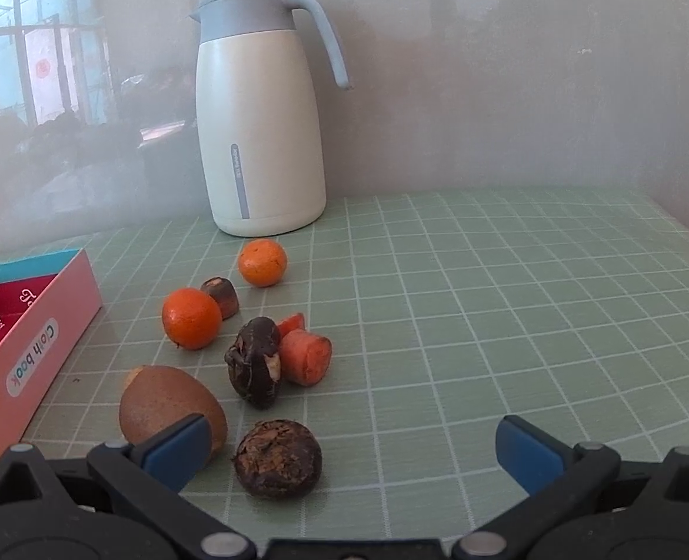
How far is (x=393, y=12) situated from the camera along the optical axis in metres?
0.46

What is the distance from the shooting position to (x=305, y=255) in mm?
407

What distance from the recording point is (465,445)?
20.4 centimetres

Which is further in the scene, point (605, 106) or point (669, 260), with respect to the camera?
point (605, 106)

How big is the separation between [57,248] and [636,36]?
853 millimetres

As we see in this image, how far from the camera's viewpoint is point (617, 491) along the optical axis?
7.0 cm

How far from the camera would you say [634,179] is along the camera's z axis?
0.55 m

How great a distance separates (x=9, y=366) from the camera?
0.715 ft

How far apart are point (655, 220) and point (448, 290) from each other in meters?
0.33

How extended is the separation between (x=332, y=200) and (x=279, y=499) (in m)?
0.40

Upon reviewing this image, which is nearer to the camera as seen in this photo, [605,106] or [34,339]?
[34,339]

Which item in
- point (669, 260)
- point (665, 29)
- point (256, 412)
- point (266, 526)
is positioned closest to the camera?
point (266, 526)

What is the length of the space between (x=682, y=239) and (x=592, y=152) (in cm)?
18.9

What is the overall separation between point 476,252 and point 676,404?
226 millimetres

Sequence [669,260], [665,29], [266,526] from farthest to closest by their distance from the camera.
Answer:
1. [665,29]
2. [669,260]
3. [266,526]

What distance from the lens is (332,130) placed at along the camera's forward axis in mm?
523

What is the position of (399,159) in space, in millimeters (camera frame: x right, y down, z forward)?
(68, -153, 541)

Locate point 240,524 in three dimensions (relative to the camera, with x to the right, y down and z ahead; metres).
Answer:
(-0.048, 0.110, 0.173)

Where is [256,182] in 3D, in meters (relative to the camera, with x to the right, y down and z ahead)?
(-0.087, -0.097, 0.421)

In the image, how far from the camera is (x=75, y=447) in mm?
216

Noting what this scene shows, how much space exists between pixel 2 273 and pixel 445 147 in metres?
0.53

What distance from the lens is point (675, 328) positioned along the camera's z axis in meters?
0.26

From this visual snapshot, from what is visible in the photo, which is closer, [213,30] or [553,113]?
[213,30]
